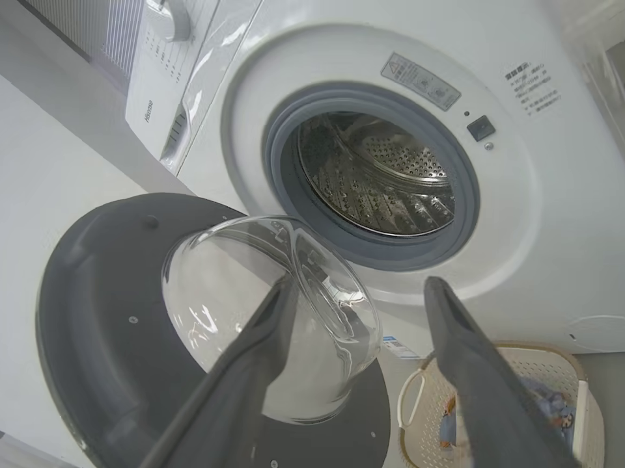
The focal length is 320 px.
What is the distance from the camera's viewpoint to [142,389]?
0.839 ft

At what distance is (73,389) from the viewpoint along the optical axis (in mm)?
247

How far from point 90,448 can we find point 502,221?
471mm

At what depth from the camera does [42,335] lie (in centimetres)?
26.2

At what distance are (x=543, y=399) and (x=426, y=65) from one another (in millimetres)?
528

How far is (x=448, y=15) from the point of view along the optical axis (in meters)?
0.265

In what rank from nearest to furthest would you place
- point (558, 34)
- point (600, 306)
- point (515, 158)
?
1. point (558, 34)
2. point (515, 158)
3. point (600, 306)

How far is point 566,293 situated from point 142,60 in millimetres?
676

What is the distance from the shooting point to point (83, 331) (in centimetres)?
27.3

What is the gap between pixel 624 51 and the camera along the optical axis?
88.2cm

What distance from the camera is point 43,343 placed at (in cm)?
25.8

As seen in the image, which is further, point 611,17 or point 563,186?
point 611,17

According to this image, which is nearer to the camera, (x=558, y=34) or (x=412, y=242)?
(x=558, y=34)

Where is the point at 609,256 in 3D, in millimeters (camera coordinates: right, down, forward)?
(351, 25, 333)

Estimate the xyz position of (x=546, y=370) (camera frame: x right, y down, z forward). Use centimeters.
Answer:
(37.8, 22.1, 45.7)

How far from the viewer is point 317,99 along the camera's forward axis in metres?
0.404

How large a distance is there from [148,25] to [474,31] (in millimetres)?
395
